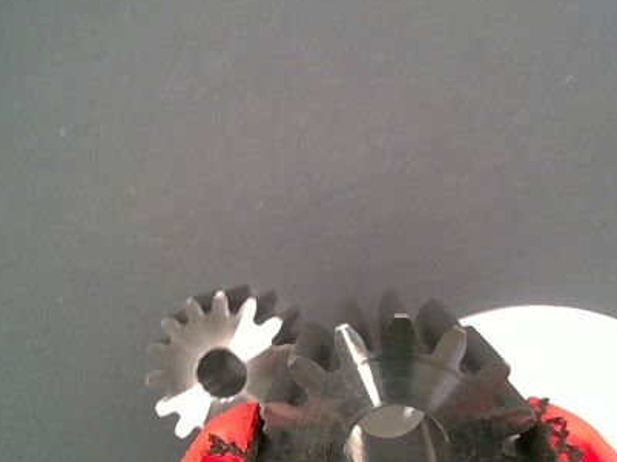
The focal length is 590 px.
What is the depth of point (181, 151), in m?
0.209
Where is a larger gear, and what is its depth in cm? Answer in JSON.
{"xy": [419, 432], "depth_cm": 8.8}
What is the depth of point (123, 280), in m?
0.215
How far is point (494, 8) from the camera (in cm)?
19.4
